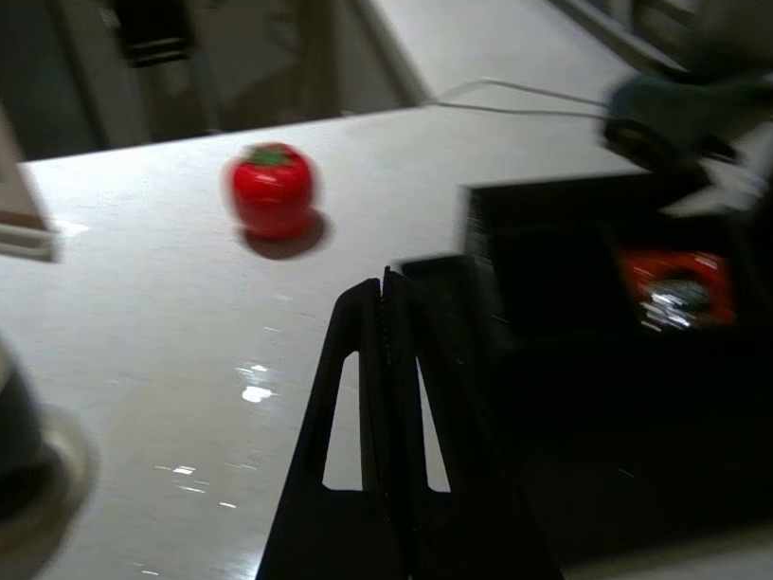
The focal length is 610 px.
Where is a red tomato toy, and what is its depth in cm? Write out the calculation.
Position in the image: (269, 174)
Edge pixels: (272, 143), (272, 238)
Size in pixels = 238 - 143 = 95 px
True size ≈ 7.6 cm
Distance = focal length × true size / size in pixels = 610 × 7.6 / 95 = 48.8 cm
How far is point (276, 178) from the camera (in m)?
0.48
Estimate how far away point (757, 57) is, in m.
0.57
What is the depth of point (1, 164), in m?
0.51
